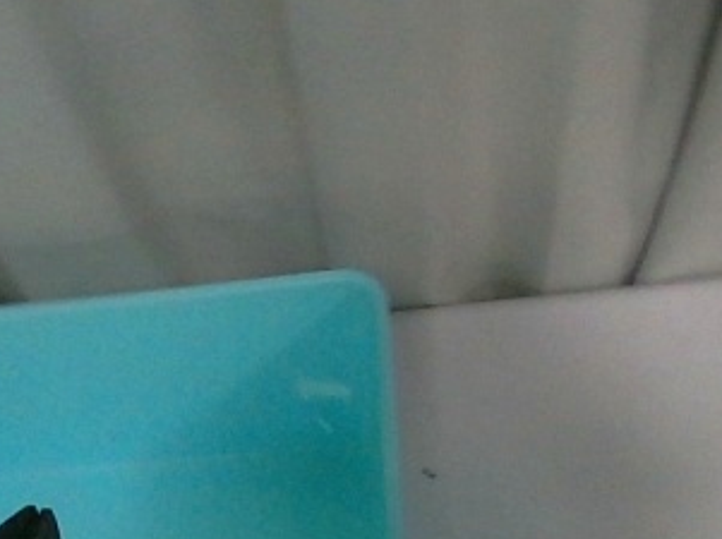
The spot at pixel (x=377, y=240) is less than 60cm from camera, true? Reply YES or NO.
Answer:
YES
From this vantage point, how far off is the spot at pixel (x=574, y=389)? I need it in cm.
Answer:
The depth is 38.6cm.
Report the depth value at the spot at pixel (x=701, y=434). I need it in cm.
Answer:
Estimated at 36.9cm.
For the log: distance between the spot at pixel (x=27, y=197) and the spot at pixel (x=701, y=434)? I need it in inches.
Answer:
Estimated: 10.5in.
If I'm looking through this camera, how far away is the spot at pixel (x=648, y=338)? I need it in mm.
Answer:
I'd say 398mm.
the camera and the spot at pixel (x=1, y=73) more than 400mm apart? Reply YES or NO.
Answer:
NO
